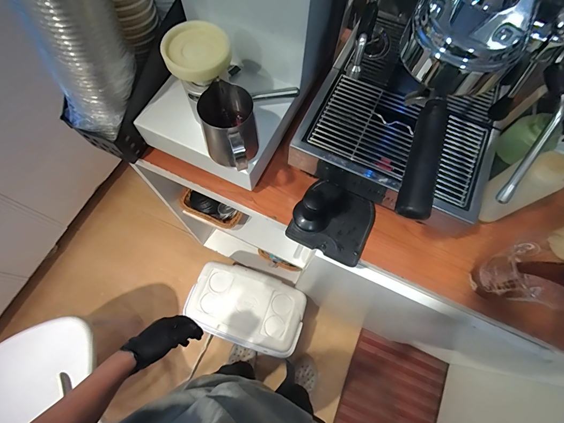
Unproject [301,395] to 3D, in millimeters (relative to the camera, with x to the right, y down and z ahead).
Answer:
(75, 691, 1125)

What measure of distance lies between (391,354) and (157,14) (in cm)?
138.8

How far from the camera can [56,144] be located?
1.13 meters

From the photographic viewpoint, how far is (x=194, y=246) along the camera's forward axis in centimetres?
136.6

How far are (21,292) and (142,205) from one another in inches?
23.63

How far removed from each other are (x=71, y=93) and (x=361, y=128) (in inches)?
16.63

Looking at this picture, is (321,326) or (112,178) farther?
(112,178)

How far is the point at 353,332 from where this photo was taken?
1303mm

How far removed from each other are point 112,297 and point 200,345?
0.45 meters

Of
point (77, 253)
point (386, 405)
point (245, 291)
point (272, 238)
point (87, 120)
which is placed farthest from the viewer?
point (77, 253)

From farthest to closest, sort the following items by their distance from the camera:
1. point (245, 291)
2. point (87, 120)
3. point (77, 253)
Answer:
point (77, 253) > point (245, 291) > point (87, 120)

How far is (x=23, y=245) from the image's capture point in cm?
117.9

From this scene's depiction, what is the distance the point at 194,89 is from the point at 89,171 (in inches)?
46.17

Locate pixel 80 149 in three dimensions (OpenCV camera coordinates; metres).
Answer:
(-0.825, -0.253, 1.224)

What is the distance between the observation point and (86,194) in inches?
53.93

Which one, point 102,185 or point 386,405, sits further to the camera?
point 102,185

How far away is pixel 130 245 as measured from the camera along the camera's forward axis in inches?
55.44

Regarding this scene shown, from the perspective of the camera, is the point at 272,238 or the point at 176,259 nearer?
the point at 272,238

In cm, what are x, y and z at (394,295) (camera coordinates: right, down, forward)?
(48.3, 36.2, 128.9)

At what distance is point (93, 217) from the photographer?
144.5 cm

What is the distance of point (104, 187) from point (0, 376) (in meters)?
0.88

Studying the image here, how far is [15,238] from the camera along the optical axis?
3.725 feet

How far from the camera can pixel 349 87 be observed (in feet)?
1.58
